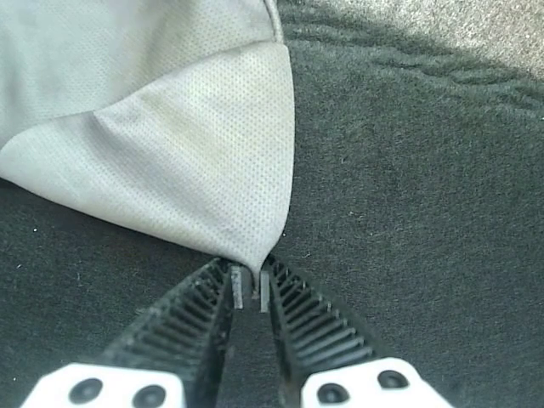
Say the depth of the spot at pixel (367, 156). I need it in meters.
approx. 0.188 m
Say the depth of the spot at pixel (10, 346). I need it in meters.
approx. 0.218 m
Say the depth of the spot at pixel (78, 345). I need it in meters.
approx. 0.219 m
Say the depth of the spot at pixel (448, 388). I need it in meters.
approx. 0.235 m
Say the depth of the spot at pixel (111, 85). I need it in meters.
approx. 0.169 m
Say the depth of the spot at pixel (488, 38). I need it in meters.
approx. 0.173 m
